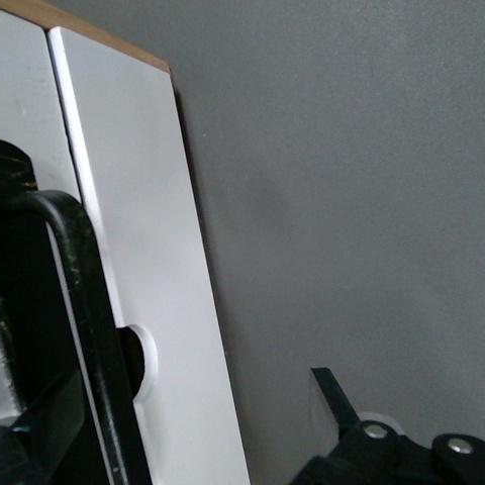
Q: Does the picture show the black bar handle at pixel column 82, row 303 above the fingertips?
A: Yes.
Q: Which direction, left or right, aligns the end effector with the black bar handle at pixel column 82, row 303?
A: Should be left.
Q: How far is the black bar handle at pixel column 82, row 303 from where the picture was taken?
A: Around 13 cm.
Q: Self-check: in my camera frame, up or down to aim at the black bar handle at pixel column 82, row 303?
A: Up, as the camera sees it.
